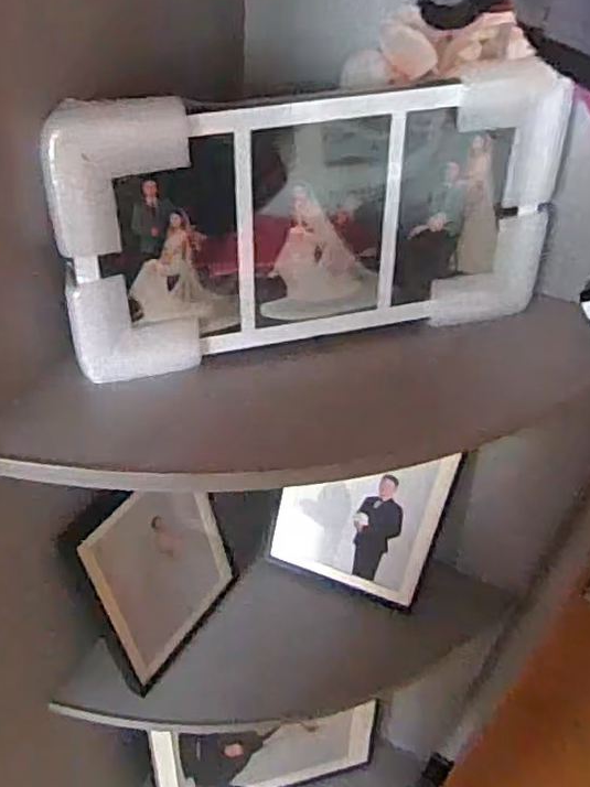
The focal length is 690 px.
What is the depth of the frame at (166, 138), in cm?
54.9
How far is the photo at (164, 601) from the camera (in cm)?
80.2
